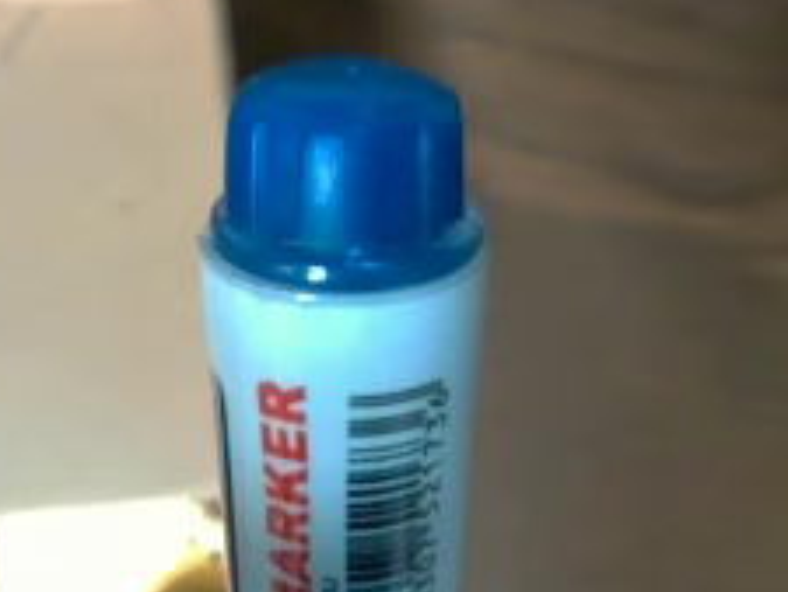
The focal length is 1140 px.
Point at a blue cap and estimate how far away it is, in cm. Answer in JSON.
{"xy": [337, 218], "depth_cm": 5.6}
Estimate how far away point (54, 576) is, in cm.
34.1
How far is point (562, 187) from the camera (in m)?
0.352
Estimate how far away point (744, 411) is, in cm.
35.7
